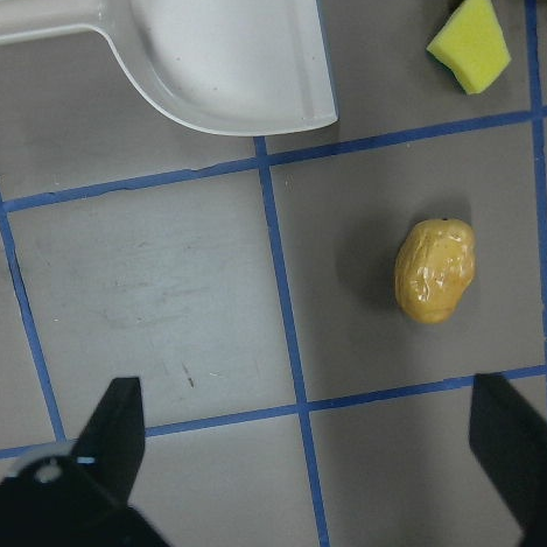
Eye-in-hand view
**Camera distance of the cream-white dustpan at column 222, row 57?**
44.1 centimetres

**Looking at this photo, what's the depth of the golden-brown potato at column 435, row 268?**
44.2 centimetres

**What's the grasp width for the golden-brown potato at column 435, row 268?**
6.5 centimetres

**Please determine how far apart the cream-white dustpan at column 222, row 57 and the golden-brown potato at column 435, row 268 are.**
24.6 centimetres

